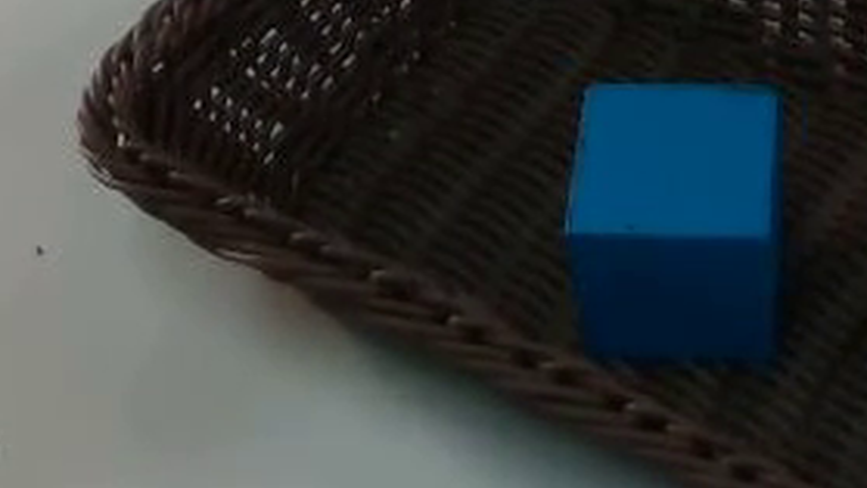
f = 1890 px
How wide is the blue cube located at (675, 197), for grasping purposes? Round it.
About 5 centimetres
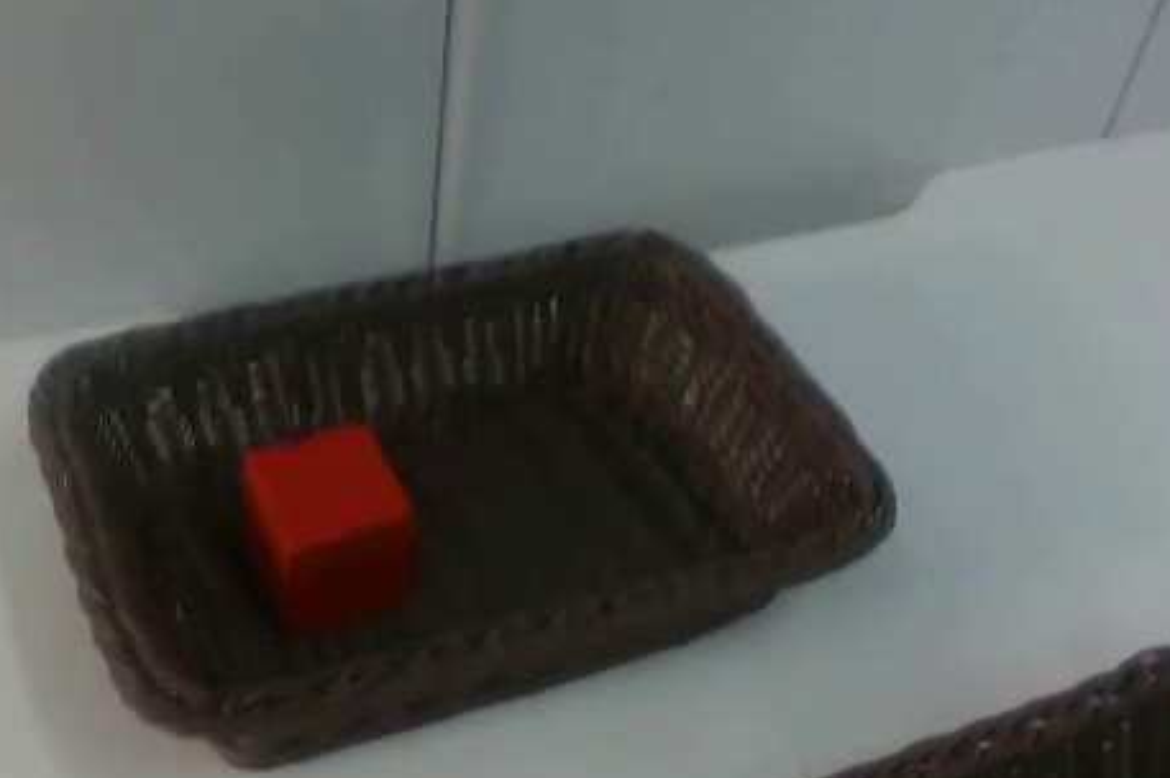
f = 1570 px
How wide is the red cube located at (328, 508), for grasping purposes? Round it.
About 6 centimetres
